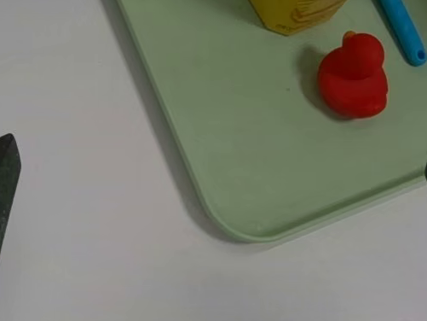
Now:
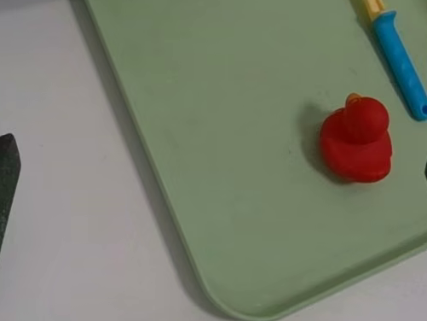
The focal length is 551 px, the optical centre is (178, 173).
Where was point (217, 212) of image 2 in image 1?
[220, 142]
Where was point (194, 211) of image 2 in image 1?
[198, 140]
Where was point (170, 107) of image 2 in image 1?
[174, 45]
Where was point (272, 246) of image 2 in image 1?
[273, 175]
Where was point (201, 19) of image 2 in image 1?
out of view
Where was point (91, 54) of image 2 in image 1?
out of view
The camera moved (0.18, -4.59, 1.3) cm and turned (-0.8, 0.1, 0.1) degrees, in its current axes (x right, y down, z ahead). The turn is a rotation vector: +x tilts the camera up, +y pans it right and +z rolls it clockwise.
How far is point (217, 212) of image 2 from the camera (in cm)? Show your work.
In image 1: (220, 142)
Lens distortion: small
With the camera's turn undone = (220, 142) rotated by (0.8, -0.1, -0.1) degrees = (219, 134)
Shift in y = 134 − 212 = -78 px
Pixels from centre = 134 − 173 = -39 px
Depth = (focal length × move down − pixels from centre × move ahead) ÷ shift = (551 × (-4.59) − (-39) × 1.3) ÷ (-78) = (-2529.09 − (-50.7)) ÷ (-78) = -2478.39 ÷ (-78) = 31.8 cm
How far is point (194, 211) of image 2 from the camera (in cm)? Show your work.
In image 1: (198, 140)
Lens distortion: small
With the camera's turn undone = (198, 140) rotated by (0.8, -0.1, -0.1) degrees = (197, 132)
Shift in y = 132 − 211 = -79 px
Pixels from centre = 132 − 173 = -41 px
Depth = (focal length × move down − pixels from centre × move ahead) ÷ shift = (551 × (-4.59) − (-41) × 1.3) ÷ (-79) = (-2529.09 − (-53.3)) ÷ (-79) = -2475.79 ÷ (-79) = 31.3 cm
